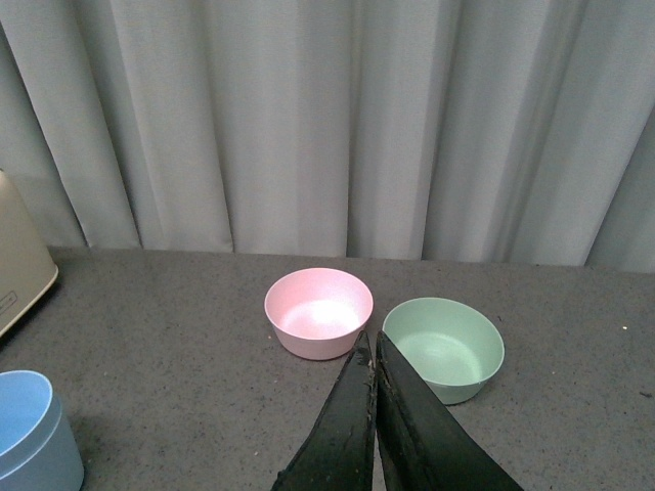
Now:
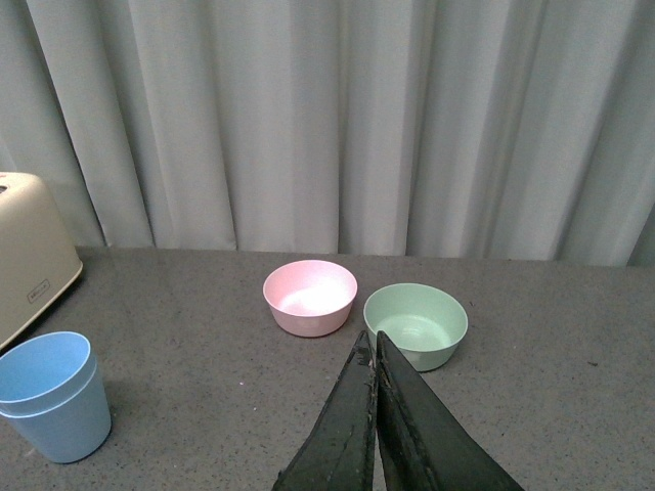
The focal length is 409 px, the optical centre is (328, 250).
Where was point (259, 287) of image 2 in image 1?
[259, 298]
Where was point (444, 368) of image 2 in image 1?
[475, 400]
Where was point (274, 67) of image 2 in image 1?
[277, 43]
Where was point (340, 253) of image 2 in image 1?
[349, 256]
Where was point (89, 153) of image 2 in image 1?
[62, 143]
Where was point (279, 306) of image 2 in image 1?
[283, 324]
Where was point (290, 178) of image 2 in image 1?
[294, 173]
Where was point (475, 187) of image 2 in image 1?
[503, 185]
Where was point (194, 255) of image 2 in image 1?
[186, 257]
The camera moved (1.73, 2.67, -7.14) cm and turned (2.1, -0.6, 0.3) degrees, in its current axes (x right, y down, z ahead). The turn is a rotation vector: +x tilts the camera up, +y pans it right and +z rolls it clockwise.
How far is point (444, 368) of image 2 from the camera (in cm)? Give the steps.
Match in image 1: (475, 400)
Lens distortion: small
Without the rotation = (475, 400) rotated by (-2.1, 0.6, -0.3) degrees = (483, 417)
Parallax in y = 417 - 368 = 49 px
Pixels from centre = 417 - 250 = 167 px
Depth = (focal length · move down - pixels from centre · move ahead) / parallax = (409 · 2.67 - 167 · (-7.14)) / 49 = (1092.03 - (-1192.38)) / 49 = 2284.41 / 49 = 46.6 cm
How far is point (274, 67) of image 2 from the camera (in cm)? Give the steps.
Match in image 1: (277, 43)
Lens distortion: small
Without the rotation = (277, 43) rotated by (-2.1, 0.6, -0.3) degrees = (281, 62)
Parallax in x = 281 - 274 = 7 px, too small to triangulate
Depth by eye ≈ 53.1 cm
